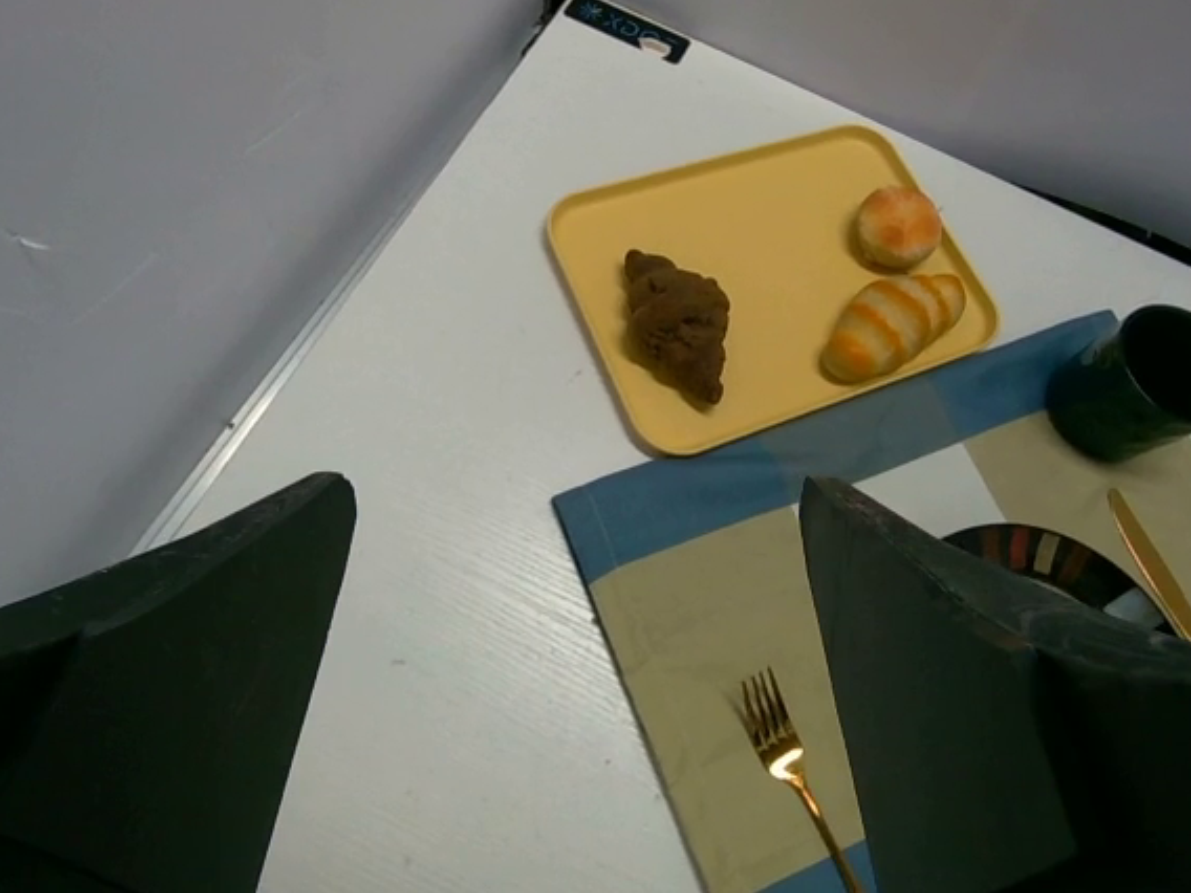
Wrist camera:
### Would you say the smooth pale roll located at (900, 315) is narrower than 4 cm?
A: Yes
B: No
B

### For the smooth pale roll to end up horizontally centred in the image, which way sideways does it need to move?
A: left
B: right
A

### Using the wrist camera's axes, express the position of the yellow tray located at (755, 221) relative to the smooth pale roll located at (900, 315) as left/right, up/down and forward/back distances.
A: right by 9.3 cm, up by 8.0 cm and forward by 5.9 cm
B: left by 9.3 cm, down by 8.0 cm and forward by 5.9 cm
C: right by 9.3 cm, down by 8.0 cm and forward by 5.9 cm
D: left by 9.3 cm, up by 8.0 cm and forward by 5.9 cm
D

